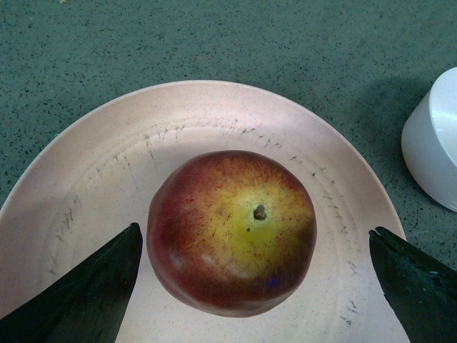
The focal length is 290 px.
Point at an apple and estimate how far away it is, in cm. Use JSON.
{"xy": [230, 235], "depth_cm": 10.5}
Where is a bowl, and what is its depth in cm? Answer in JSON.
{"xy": [429, 135], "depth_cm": 18.5}
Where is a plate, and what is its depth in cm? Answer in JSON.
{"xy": [93, 182], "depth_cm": 17.6}
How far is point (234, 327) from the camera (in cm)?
15.8
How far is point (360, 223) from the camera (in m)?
0.18
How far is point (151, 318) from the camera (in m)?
0.15
